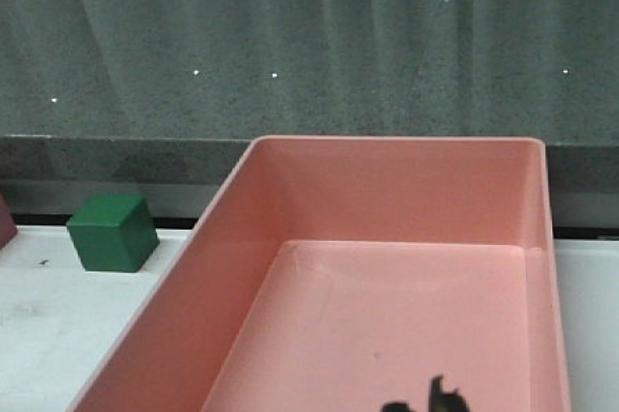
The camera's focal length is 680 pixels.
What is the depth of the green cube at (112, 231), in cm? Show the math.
Actual size: about 6.5 cm
Opposite edges: (112, 195), (112, 270)
Apparent size = 270 - 195 = 75 px
Distance = focal length * actual size / apparent size = 680 * 6.5 / 75 = 58.9 cm
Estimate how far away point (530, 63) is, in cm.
71.2
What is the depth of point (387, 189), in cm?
57.8
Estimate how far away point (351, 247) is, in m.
0.607
